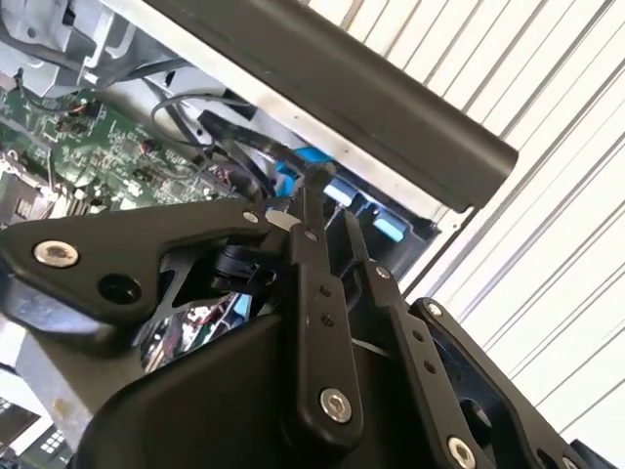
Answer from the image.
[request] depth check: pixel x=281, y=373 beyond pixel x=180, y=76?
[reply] No
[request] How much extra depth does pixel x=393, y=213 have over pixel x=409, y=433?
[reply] 13 centimeters
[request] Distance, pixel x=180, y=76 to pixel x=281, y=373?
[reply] 23 centimeters
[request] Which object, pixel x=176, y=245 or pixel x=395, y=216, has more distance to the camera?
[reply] Pixel x=395, y=216
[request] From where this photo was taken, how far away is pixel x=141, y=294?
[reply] 7 centimeters
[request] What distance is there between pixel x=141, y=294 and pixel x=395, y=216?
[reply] 15 centimeters
